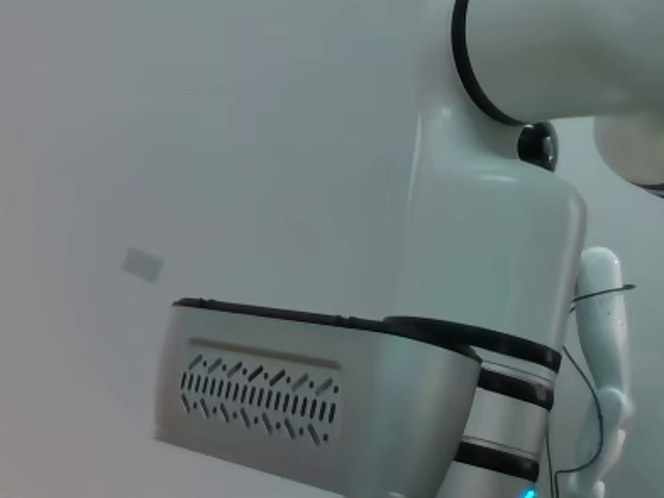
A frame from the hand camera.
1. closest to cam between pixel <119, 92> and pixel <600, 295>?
pixel <119, 92>
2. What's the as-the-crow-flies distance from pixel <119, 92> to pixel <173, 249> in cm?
13.4 cm
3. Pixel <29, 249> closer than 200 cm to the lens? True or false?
true
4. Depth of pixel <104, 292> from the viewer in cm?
81.8 cm
